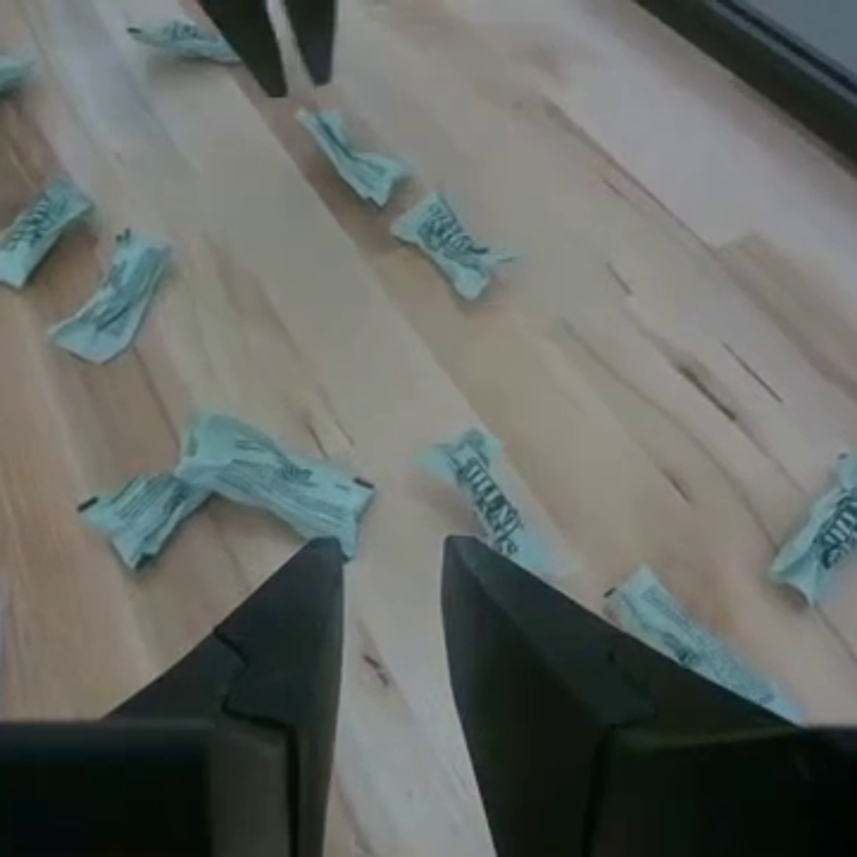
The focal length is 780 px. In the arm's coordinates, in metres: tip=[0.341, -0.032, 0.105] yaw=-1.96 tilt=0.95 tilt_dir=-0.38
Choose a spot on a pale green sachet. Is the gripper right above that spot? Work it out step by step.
Pale green sachet: at (234, 463)
Going straight down, the gripper lands at: (362, 754)
Gap right in the picture ≈ -0.038 m
Gap up in the picture ≈ 0.083 m
Picture right, in the arm's axes = (cos(yaw), sin(yaw)) = (cos(-1.96), sin(-1.96)) = (-0.379, -0.925)
Picture up, in the arm's axes = (-sin(yaw), cos(yaw)) = (0.925, -0.379)
Move = gap right × picture right + gap up × picture up = -0.038 × (-0.379, -0.925) + 0.083 × (0.925, -0.379) = (0.091, 0.004) m
New position = tip + move = (0.341, -0.032) + (0.091, 0.004) = (0.432, -0.028) m
Distance to move = √(0.091² + 0.004²) = 0.091 m
Lined up (within 0.02 m)? 0.091 ≥ 0.02, so no
